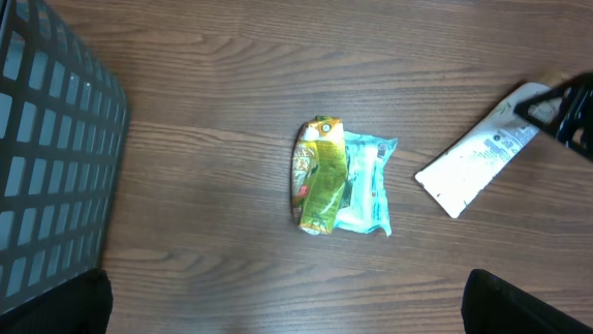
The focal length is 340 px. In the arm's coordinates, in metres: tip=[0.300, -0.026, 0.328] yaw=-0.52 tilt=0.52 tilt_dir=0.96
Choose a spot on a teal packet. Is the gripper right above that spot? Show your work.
Teal packet: at (364, 214)
Where the gripper would land: (265, 212)
Offset right in the picture ≈ 0.117 m
Offset up in the picture ≈ 0.000 m
Picture right, in the arm's axes = (cos(yaw), sin(yaw)) = (cos(-0.52), sin(-0.52)) = (0.868, -0.497)
Picture up, in the arm's axes = (-sin(yaw), cos(yaw)) = (0.497, 0.868)
Move = offset right · picture right + offset up · picture up = 0.117 · (0.868, -0.497) + 0.000 · (0.497, 0.868) = (0.102, -0.058) m
Goal = tip + move = (0.300, -0.026) + (0.102, -0.058) = (0.402, -0.084) m
Distance to move = √(0.102² + (-0.058)²) = 0.117 m
Lined up (within 0.02 m)? 0.117 ≥ 0.02, so no
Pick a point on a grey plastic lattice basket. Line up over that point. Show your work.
Grey plastic lattice basket: at (39, 113)
Where the gripper would land: (265, 212)
Offset right in the picture ≈ -0.159 m
Offset up in the picture ≈ 0.081 m
Picture right, in the arm's axes = (cos(yaw), sin(yaw)) = (cos(-0.52), sin(-0.52)) = (0.868, -0.497)
Picture up, in the arm's axes = (-sin(yaw), cos(yaw)) = (0.497, 0.868)
Move = offset right · picture right + offset up · picture up = -0.159 · (0.868, -0.497) + 0.081 · (0.497, 0.868) = (-0.098, 0.149) m
Goal = tip + move = (0.300, -0.026) + (-0.098, 0.149) = (0.202, 0.123) m
Distance to move = √((-0.098)² + 0.149²) = 0.178 m
Already lined up (within 0.02 m)? 0.178 ≥ 0.02, so no
